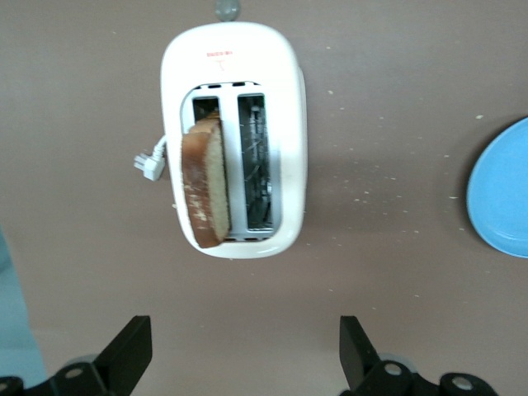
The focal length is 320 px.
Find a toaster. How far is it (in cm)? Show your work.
Pixel: (233, 139)
Opposite edges: (221, 23), (221, 257)
Apparent span = 257 - 23 = 234 px
True span ≈ 21.6 cm
Distance from the camera = focal length * true span / apparent span = 320 * 21.6 / 234 = 29.5 cm
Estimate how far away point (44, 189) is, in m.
0.506
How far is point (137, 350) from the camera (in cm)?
13.5
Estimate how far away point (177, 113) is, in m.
0.288
